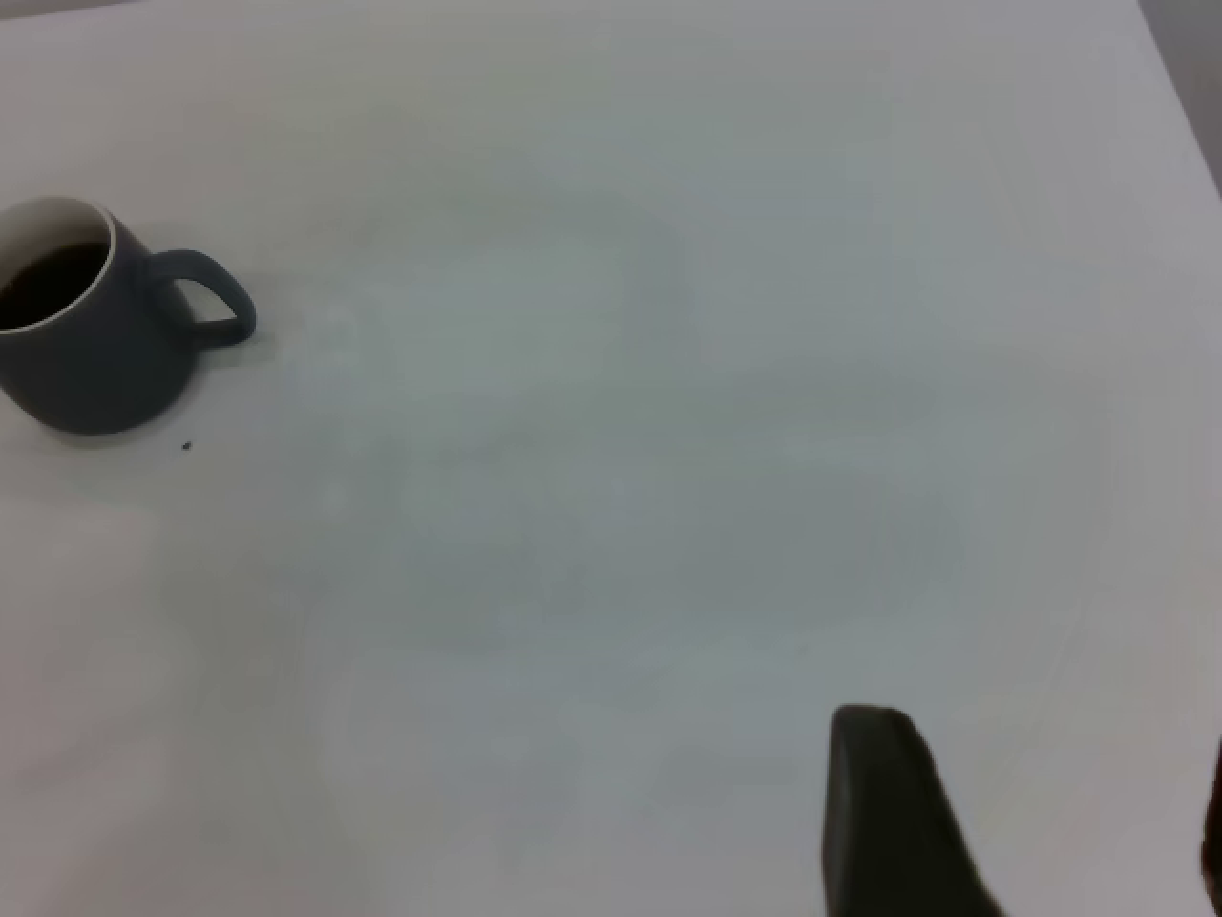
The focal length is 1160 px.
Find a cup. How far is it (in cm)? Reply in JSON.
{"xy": [104, 339], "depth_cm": 51.6}
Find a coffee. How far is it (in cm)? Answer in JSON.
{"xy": [62, 276], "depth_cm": 55.1}
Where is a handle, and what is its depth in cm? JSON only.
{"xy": [172, 266], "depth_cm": 53.5}
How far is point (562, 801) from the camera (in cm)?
46.3
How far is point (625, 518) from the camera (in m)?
0.52
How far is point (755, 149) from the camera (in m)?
0.62
